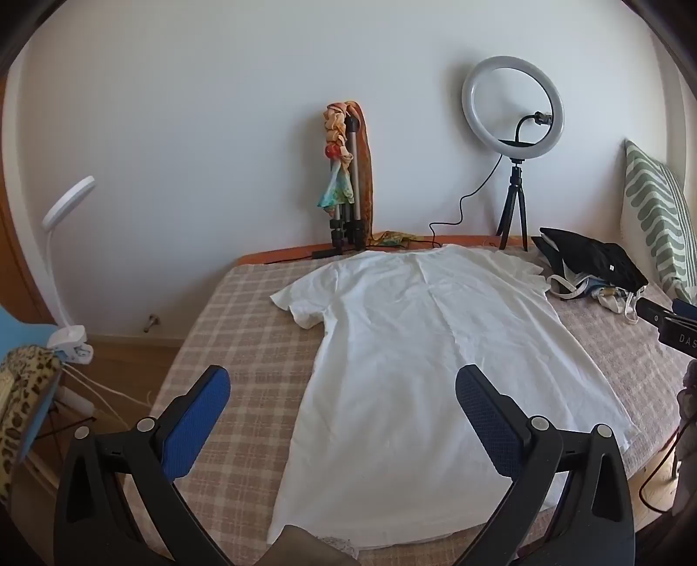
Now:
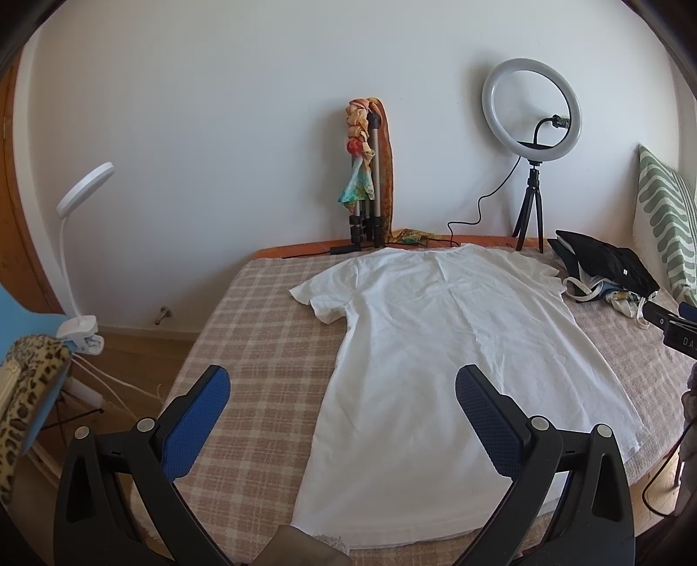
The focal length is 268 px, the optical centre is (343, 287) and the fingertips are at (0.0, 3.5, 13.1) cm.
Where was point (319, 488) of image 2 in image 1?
[296, 492]
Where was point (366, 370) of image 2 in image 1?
[343, 374]
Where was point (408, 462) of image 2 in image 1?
[385, 465]
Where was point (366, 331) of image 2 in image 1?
[344, 336]
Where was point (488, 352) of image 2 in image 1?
[468, 354]
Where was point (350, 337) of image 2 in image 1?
[327, 342]
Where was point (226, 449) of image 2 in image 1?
[209, 454]
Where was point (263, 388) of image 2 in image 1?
[244, 393]
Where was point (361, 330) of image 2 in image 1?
[339, 335]
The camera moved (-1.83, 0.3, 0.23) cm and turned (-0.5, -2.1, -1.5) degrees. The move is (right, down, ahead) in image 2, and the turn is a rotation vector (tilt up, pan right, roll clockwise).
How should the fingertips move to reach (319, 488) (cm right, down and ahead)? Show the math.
In image 1: (296, 492)
Lens distortion: too large to triangulate
Depth ~ 19.9 cm
Right of the camera ~ -2.3 cm
Down from the camera ~ 18.9 cm
From the fingertips = (right, down, depth) - fingertips = (-2.3, 18.9, 19.9) - (0.0, 3.5, 13.1) = (-2.3, 15.4, 6.8) cm
Would the fingertips close on that exact spot? no
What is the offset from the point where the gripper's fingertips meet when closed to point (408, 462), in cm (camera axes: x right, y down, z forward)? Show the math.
In image 1: (385, 465)
Lens distortion: too large to triangulate
Depth ~ 21.2 cm
Right of the camera ~ 6.2 cm
Down from the camera ~ 16.8 cm
From the fingertips = (right, down, depth) - fingertips = (6.2, 16.8, 21.2) - (0.0, 3.5, 13.1) = (6.2, 13.3, 8.1) cm
Would the fingertips close on that exact spot? no
